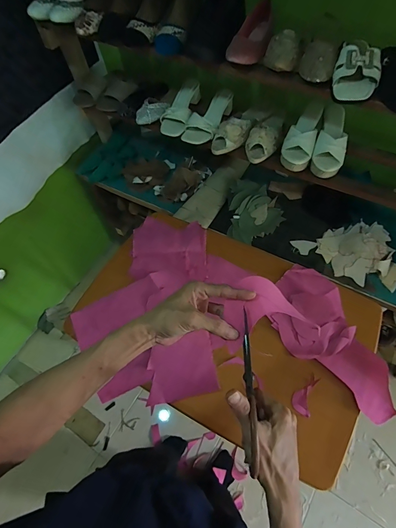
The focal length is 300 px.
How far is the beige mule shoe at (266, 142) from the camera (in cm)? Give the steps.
Edges: (276, 115), (252, 164)
True size parallel to the image plane: about 16.2 cm
Size in pixels = sqrt((276 - 252)^2 + (164 - 115)^2) = 55 px
Depth = focal length * true size / size in pixels = 300 * 16.2 / 55 = 88.4 cm
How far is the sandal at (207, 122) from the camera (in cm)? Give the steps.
Edges: (228, 90), (190, 144)
True size parallel to the image plane: about 20.9 cm
Size in pixels = sqrt((228 - 190)^2 + (144 - 90)^2) = 66 px
Depth = focal length * true size / size in pixels = 300 * 20.9 / 66 = 95.0 cm
